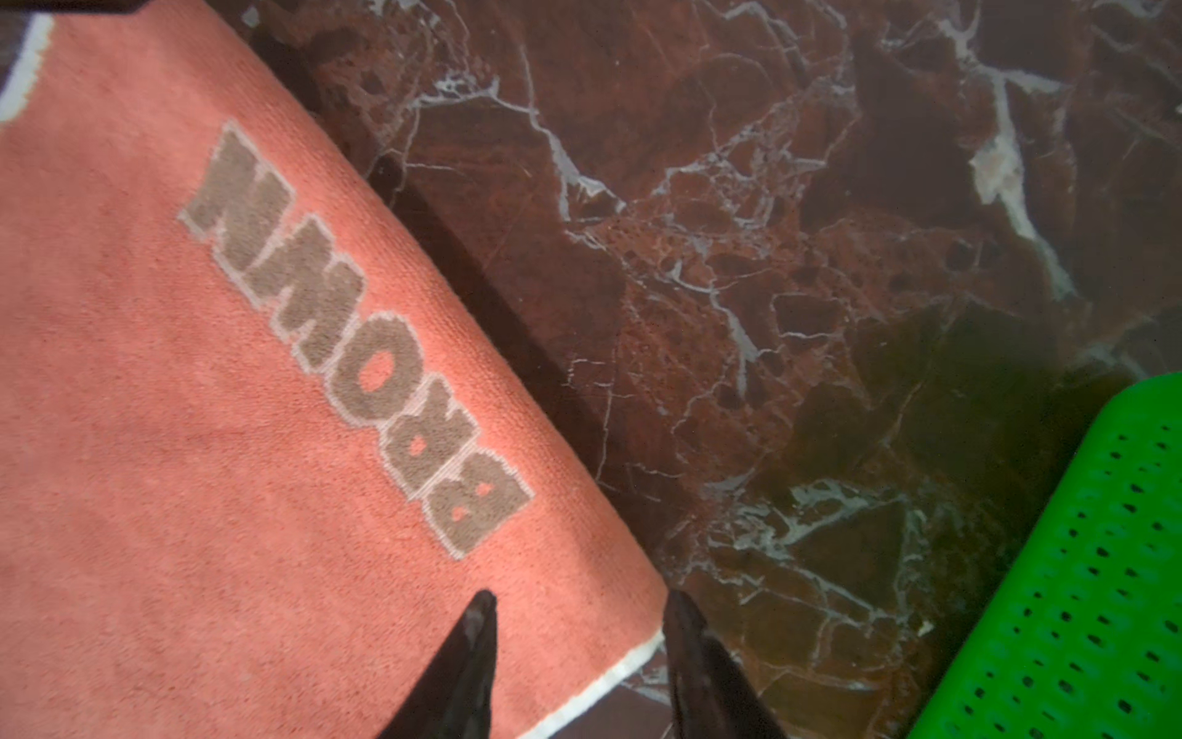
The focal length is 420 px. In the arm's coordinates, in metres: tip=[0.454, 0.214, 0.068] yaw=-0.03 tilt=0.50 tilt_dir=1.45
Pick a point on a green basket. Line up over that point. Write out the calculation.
Green basket: at (1069, 660)
Where the gripper would land: (564, 545)
Error right in the image ≈ 0.154 m
Error up in the image ≈ -0.031 m
Image right, in the arm's axes = (cos(yaw), sin(yaw)) = (cos(-0.03), sin(-0.03)) = (1.000, -0.030)
Image up, in the arm's axes = (-sin(yaw), cos(yaw)) = (0.030, 1.000)
Move = error right * image right + error up * image up = 0.154 * (1.000, -0.030) + (-0.031) * (0.030, 1.000) = (0.153, -0.036) m
New position = tip + move = (0.454, 0.214) + (0.153, -0.036) = (0.607, 0.178) m
Length of the move = sqrt(0.153^2 + (-0.036)^2) = 0.157 m
Lined up before the move (within 0.02 m)? 0.157 >= 0.02, so no
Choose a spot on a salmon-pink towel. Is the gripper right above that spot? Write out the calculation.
Salmon-pink towel: at (285, 463)
Where the gripper would land: (564, 545)
Error right in the image ≈ -0.094 m
Error up in the image ≈ 0.022 m
Image right, in the arm's axes = (cos(yaw), sin(yaw)) = (cos(-0.03), sin(-0.03)) = (1.000, -0.030)
Image up, in the arm's axes = (-sin(yaw), cos(yaw)) = (0.030, 1.000)
Move = error right * image right + error up * image up = -0.094 * (1.000, -0.030) + 0.022 * (0.030, 1.000) = (-0.093, 0.025) m
New position = tip + move = (0.454, 0.214) + (-0.093, 0.025) = (0.361, 0.239) m
Length of the move = sqrt((-0.093)^2 + 0.025^2) = 0.096 m
Lined up (within 0.02 m)? 0.096 >= 0.02, so no
